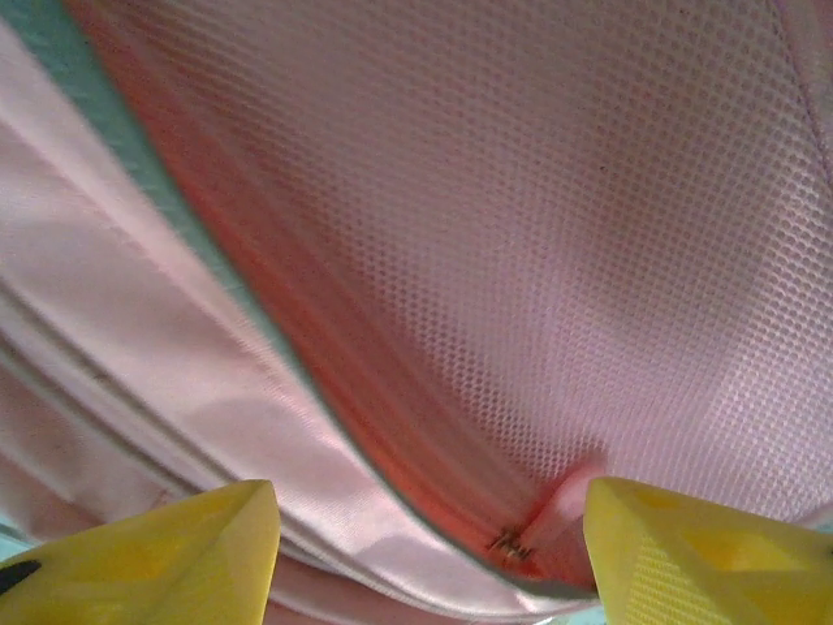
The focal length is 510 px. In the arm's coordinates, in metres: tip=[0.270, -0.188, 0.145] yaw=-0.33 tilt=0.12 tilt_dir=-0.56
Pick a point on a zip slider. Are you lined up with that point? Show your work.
Zip slider: at (510, 548)
Where the gripper would land: (416, 414)
Gap right in the image ≈ 0.024 m
Gap up in the image ≈ -0.049 m
Image right, in the arm's axes = (cos(yaw), sin(yaw)) = (cos(-0.33), sin(-0.33)) = (0.946, -0.324)
Image up, in the arm's axes = (-sin(yaw), cos(yaw)) = (0.324, 0.946)
Move = gap right × image right + gap up × image up = 0.024 × (0.946, -0.324) + (-0.049) × (0.324, 0.946) = (0.007, -0.054) m
Goal = tip + move = (0.270, -0.188) + (0.007, -0.054) = (0.277, -0.242) m
Distance to move = √(0.007² + (-0.054)²) = 0.054 m
Lined up (within 0.02 m)? 0.054 ≥ 0.02, so no
